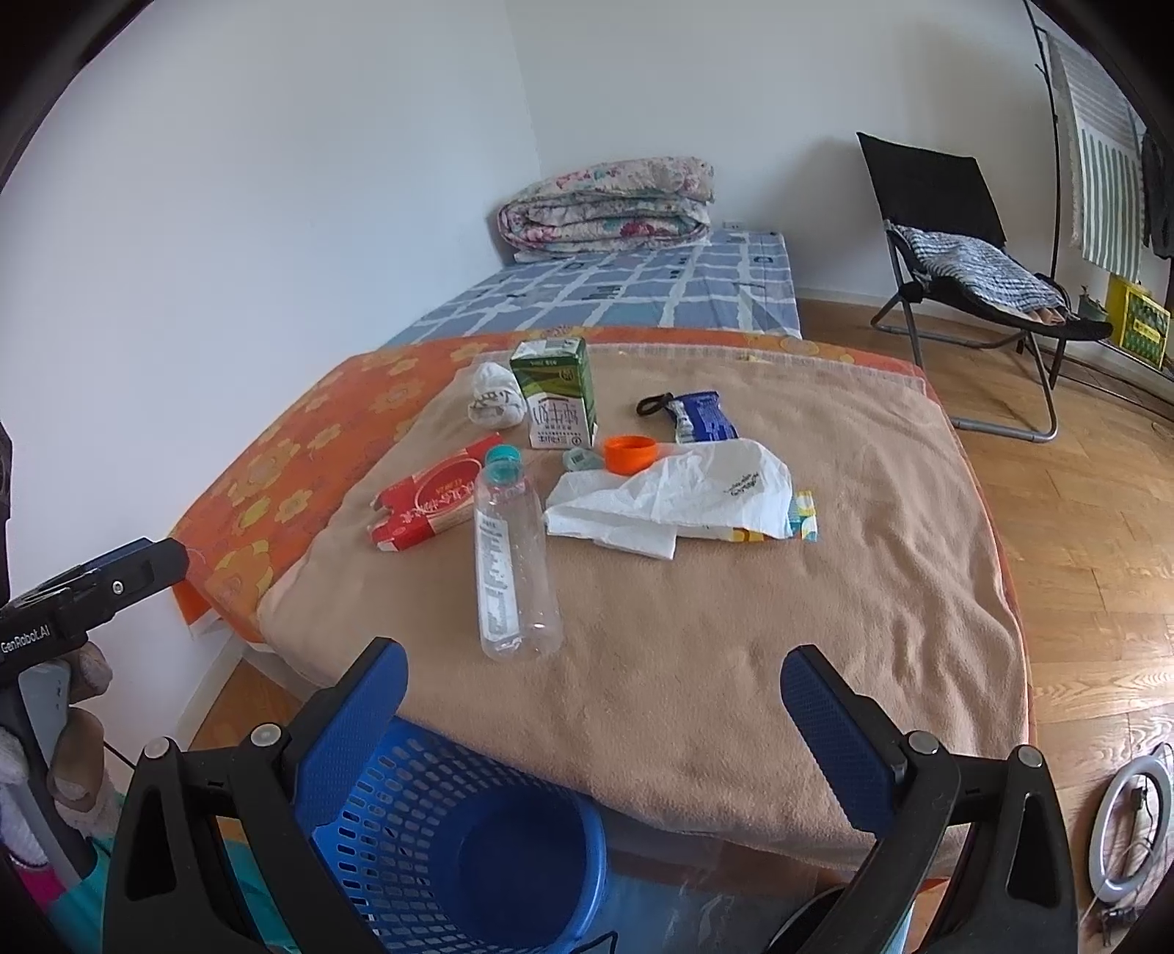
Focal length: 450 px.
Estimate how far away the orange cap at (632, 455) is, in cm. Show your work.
Real size ≈ 4.7 cm
Edges: (603, 455), (657, 455)
Size in the image = 657 - 603 = 54 px
Distance from the camera = focal length · real size / size in the image = 450 · 4.7 / 54 = 39.2 cm
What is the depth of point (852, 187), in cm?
119.9
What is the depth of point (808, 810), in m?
0.194
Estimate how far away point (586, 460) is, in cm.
42.3
